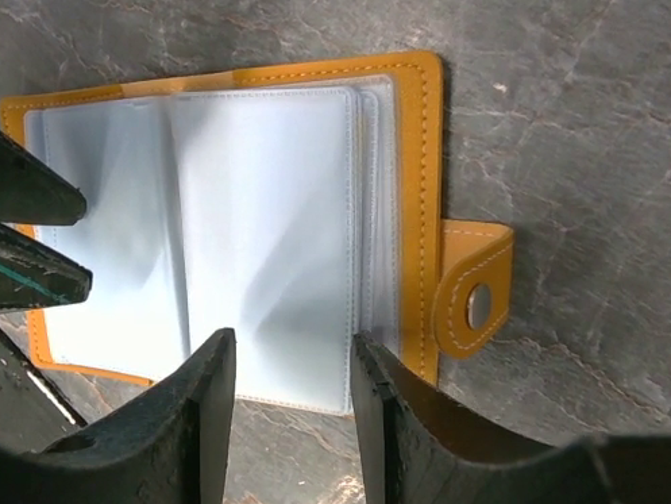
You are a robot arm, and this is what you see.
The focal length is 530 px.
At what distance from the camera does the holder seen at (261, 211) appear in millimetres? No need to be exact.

Roughly 153 millimetres from the viewpoint.

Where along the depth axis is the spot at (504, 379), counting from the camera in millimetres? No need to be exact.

Close to 146 millimetres.

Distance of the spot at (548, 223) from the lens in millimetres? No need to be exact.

The spot at (548, 223) sits about 134 millimetres away.

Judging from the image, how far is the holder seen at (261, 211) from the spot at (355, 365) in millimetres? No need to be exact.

Close to 53 millimetres.

